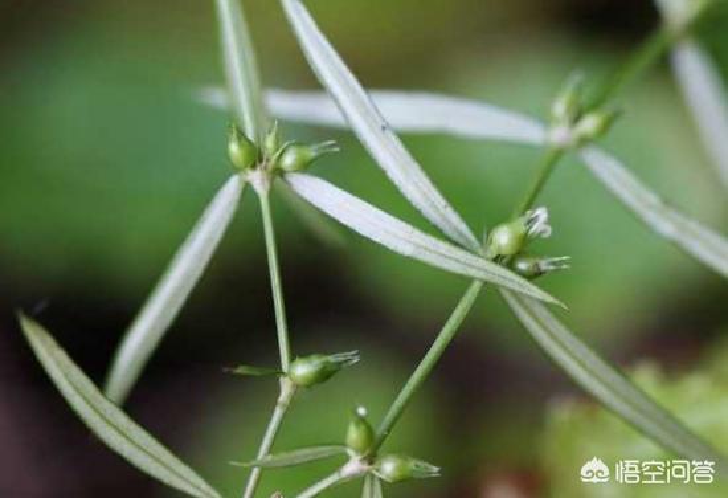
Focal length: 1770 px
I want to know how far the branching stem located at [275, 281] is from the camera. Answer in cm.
11 centimetres
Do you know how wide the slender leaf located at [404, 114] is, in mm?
3 millimetres
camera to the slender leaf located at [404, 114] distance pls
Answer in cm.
13 centimetres
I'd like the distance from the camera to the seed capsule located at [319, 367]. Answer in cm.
10 centimetres
